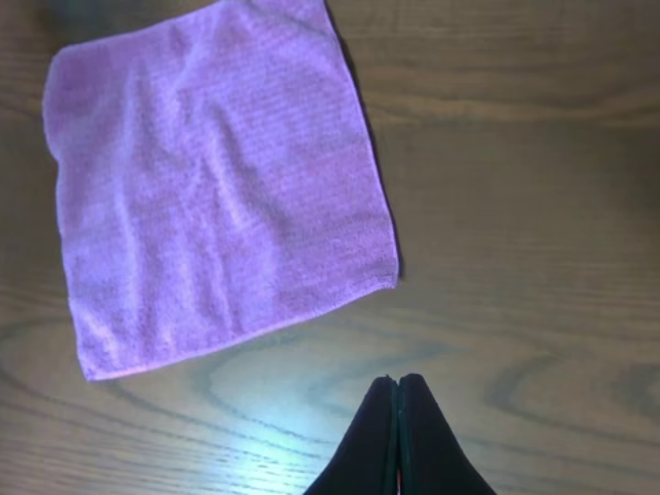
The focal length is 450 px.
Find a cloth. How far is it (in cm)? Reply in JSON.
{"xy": [223, 215], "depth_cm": 37.6}
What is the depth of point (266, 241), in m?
0.367
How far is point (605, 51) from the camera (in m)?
0.355
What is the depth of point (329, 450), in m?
0.339
